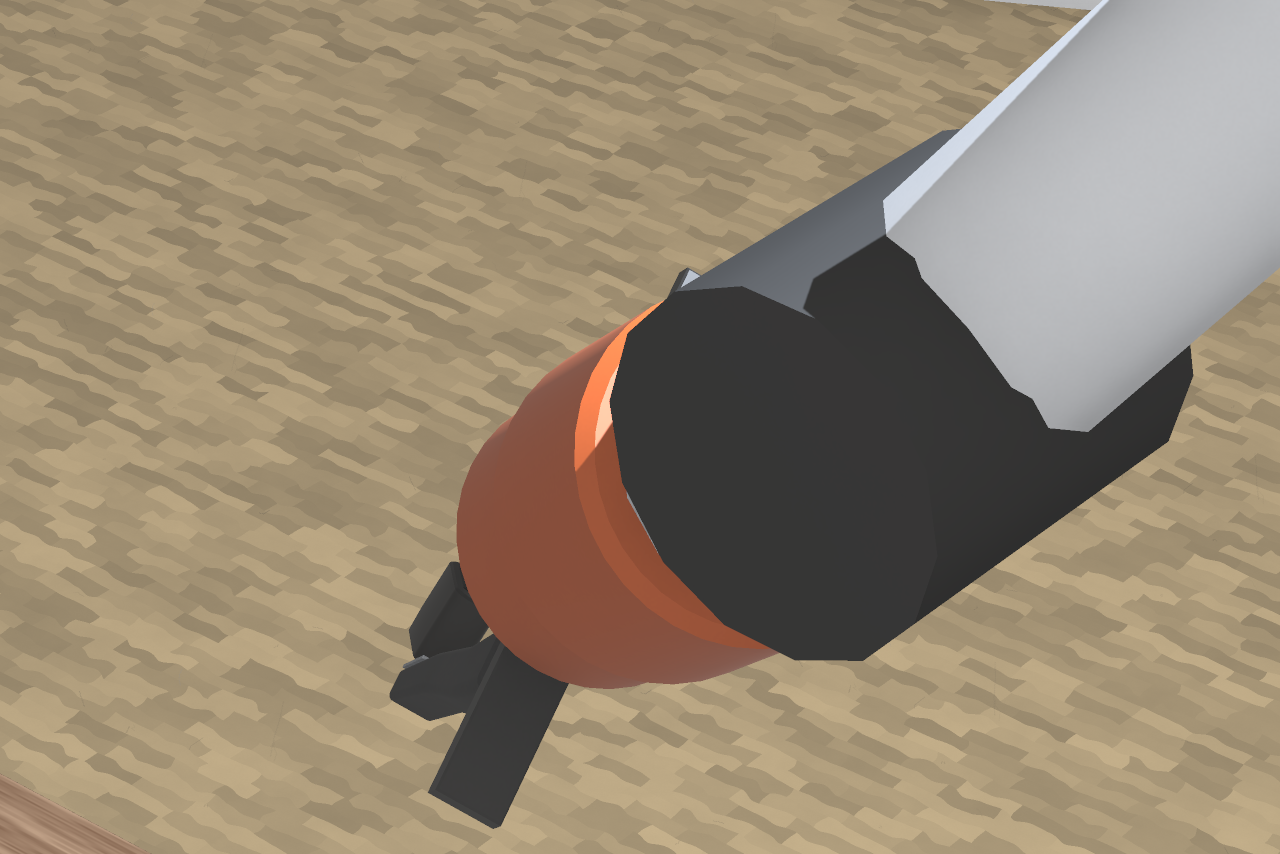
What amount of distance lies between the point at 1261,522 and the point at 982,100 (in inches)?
24.27

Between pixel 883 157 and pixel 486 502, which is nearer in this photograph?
pixel 486 502

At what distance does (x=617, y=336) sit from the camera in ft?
2.79

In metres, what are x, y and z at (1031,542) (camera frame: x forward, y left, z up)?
(3.008, -0.263, -0.078)

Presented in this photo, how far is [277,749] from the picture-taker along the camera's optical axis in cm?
279.0

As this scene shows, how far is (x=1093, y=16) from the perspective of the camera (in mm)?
752

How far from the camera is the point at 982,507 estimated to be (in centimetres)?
75.3

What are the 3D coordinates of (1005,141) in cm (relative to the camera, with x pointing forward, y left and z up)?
(75.2, -6.1, 4.8)

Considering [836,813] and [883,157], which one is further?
[883,157]

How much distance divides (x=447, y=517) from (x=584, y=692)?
0.22 meters

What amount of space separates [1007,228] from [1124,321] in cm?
2.5

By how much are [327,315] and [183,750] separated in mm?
533

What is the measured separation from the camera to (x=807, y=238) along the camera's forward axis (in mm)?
767

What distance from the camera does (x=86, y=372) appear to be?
10.370ft

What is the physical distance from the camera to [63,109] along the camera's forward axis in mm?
3488

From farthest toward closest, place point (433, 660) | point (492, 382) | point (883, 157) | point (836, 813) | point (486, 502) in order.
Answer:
point (883, 157)
point (492, 382)
point (836, 813)
point (433, 660)
point (486, 502)

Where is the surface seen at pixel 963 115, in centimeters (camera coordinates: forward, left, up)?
(351.6, -25.4, 24.5)

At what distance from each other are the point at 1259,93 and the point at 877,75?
2.85 metres

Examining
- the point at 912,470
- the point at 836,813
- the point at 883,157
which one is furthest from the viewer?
the point at 883,157

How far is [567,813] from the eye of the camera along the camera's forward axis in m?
2.74

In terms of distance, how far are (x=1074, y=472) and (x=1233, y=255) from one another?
54 millimetres

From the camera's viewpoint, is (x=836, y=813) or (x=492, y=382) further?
(x=492, y=382)

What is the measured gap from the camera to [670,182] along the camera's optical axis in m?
3.41
